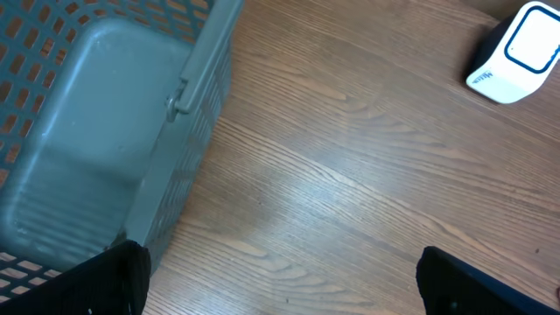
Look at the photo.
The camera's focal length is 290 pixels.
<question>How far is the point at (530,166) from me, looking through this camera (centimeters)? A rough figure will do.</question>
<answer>Approximately 48 cm.</answer>
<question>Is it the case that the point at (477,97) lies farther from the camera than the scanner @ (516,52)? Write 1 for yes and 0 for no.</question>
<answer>1</answer>
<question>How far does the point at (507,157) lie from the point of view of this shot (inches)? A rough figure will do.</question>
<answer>Approximately 19 in.</answer>
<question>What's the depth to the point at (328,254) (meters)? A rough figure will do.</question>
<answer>Roughly 0.44 m.</answer>
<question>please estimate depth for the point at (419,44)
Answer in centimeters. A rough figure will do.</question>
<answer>49 cm or so.</answer>
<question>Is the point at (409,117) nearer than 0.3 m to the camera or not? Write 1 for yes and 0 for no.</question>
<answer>0</answer>
